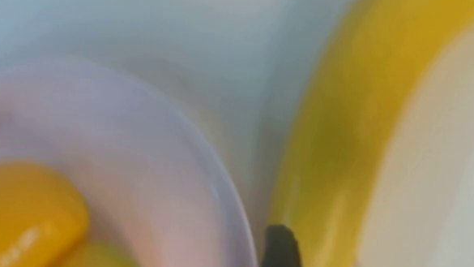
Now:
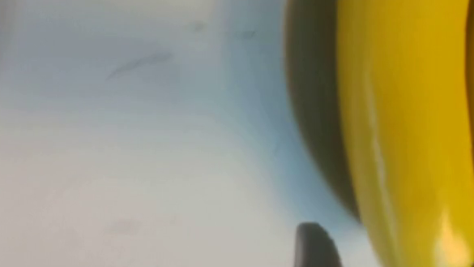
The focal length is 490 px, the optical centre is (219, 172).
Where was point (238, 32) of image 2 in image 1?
out of view
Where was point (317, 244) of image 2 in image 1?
on the gripper
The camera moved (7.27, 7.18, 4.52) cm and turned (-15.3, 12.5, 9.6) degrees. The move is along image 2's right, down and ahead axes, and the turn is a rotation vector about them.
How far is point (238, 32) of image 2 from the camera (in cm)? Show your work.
Match in image 1: out of view, so can't triangulate
Depth by eye: about 18.2 cm
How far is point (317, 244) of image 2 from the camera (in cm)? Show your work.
Match in image 1: it moves with the camera, so can't triangulate
Depth by eye: about 10.3 cm
